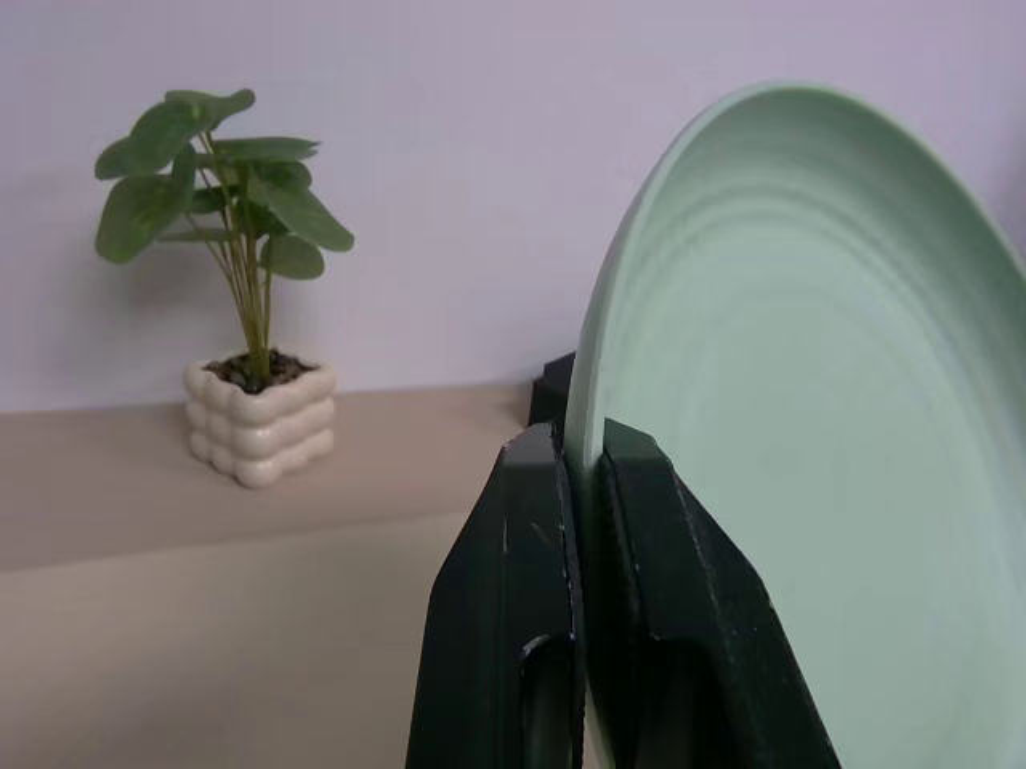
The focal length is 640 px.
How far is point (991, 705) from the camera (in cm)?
16.5
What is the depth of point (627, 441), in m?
0.08
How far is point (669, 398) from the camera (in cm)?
12.7
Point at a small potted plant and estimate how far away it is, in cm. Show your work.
Location: (233, 196)
Edge pixels: (161, 102), (327, 451)
Span in pixels = √((327 - 161)² + (451 - 102)²) = 386 px
Actual span ≈ 27.3 cm
Depth = focal length · actual span / span in pixels = 640 · 27.3 / 386 = 45.3 cm
